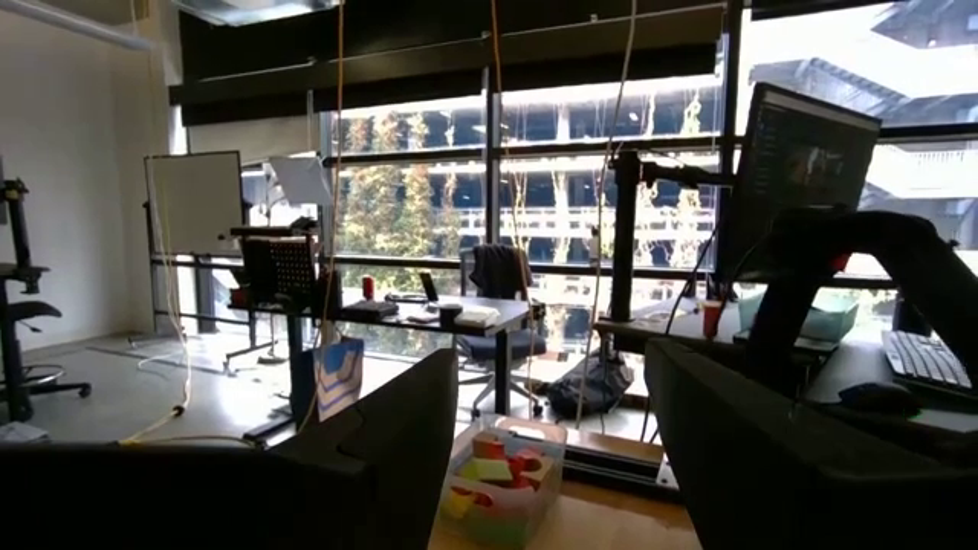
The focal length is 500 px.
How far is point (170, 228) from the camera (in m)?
3.69
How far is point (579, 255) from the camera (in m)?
3.38
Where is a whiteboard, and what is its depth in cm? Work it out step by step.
Location: (191, 181)
Edge pixels: (192, 155), (198, 254)
Size in pixels = sqrt((198 - 192)**2 + (254 - 155)**2) = 99 px
True size ~ 72.2 cm
Depth = focal length * true size / size in pixels = 500 * 72.2 / 99 = 364.6 cm
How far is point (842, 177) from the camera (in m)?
1.12
